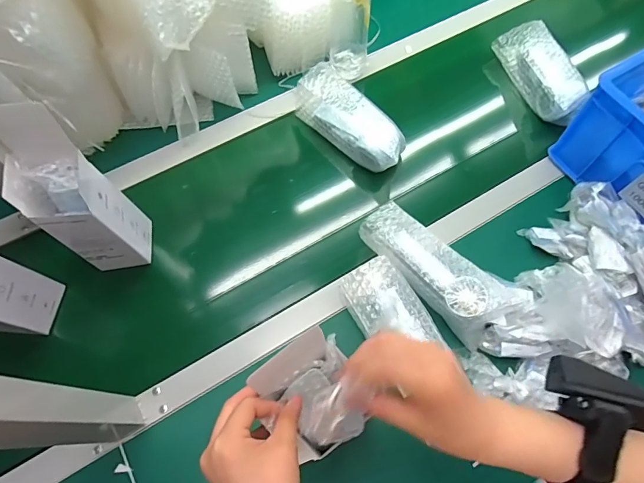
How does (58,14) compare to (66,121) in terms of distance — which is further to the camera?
(66,121)

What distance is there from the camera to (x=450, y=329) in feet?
1.794

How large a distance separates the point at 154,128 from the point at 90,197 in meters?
0.269

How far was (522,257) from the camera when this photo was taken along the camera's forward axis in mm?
595

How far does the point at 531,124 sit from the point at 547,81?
3.08 inches

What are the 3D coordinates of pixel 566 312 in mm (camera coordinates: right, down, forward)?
(283, 82, 461)

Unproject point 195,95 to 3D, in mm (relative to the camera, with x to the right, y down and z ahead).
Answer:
(-217, -252, 718)

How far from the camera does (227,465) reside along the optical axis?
11.52 inches

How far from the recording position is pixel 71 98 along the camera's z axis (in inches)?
22.33

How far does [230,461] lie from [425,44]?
0.759 metres

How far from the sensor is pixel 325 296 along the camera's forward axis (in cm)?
58.4

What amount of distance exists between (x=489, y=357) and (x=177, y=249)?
0.657 meters

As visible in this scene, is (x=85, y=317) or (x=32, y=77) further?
(x=85, y=317)

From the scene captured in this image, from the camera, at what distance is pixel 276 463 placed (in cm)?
29.8

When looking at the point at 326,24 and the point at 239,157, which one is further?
the point at 239,157

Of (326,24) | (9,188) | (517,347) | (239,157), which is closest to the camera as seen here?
(9,188)

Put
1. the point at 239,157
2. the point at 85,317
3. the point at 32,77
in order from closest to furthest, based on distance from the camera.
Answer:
the point at 32,77 → the point at 85,317 → the point at 239,157

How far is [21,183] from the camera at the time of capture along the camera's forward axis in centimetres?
46.3

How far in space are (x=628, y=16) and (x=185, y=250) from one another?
1509mm

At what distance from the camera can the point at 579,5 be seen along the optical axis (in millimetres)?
1339

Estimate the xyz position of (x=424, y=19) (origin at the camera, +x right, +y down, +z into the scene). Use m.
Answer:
(0.255, -0.550, 1.003)

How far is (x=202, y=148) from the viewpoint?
28.65 inches

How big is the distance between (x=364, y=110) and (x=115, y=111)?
0.399m
